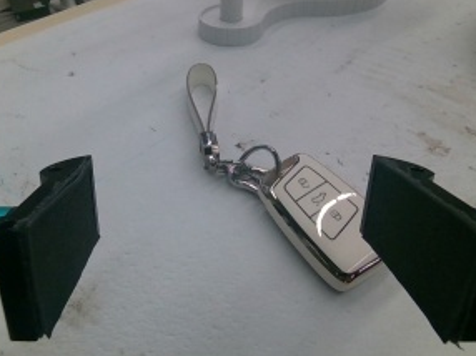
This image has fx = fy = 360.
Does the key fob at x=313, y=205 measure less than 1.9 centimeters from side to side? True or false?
false

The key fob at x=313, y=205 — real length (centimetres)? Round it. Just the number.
6

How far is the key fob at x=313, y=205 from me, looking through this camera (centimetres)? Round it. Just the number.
16

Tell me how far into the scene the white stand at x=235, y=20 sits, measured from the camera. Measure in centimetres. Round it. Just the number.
31

